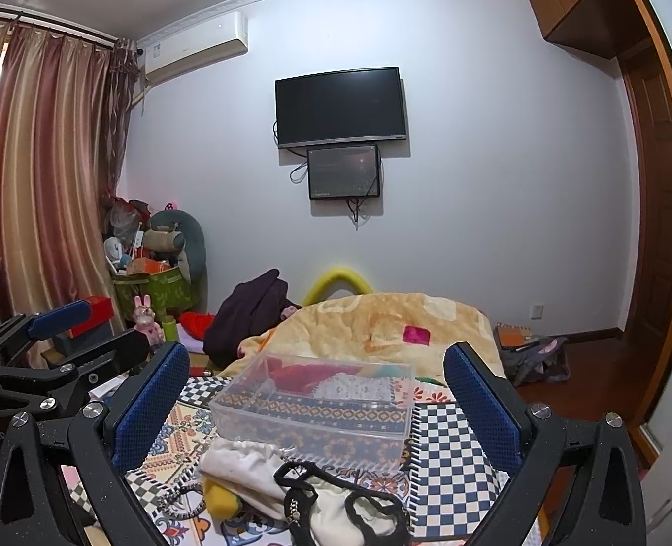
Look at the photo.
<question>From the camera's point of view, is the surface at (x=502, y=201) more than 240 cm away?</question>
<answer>no</answer>
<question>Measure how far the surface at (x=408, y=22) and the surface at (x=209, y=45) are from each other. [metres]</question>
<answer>around 1.270 m</answer>
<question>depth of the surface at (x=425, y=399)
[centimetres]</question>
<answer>around 51.1 cm</answer>
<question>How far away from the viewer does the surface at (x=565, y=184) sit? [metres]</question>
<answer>around 1.418 m</answer>
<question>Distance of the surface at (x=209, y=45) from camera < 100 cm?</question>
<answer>no</answer>
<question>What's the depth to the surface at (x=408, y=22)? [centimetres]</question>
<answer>around 134.8 cm</answer>
